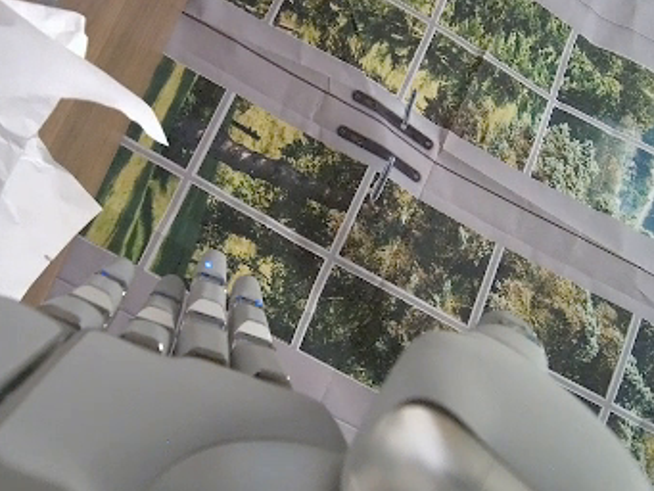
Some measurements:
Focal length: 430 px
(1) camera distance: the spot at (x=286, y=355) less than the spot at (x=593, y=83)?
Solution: yes
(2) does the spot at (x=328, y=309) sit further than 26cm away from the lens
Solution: yes
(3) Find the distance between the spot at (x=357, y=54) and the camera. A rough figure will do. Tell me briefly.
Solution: Roughly 58cm.
